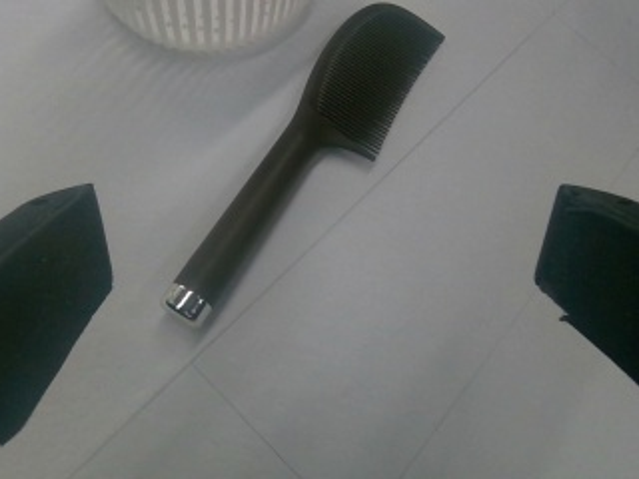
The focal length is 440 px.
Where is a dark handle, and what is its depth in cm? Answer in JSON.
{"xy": [208, 274], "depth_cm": 17.2}
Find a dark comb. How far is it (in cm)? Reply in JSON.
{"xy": [378, 50], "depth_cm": 23.5}
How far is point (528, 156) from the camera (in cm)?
23.7
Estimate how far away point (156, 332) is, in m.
0.178
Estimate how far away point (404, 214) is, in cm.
21.3
